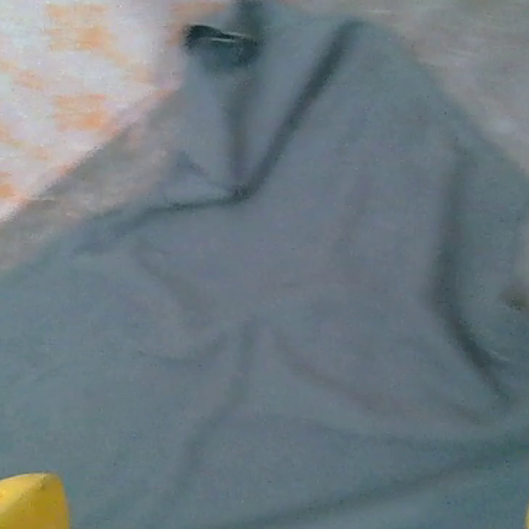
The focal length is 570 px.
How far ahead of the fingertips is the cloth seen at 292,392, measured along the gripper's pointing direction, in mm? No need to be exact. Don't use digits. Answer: Two hundred thirty-three millimetres.
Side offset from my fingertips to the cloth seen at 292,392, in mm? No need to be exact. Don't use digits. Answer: Left: three millimetres.
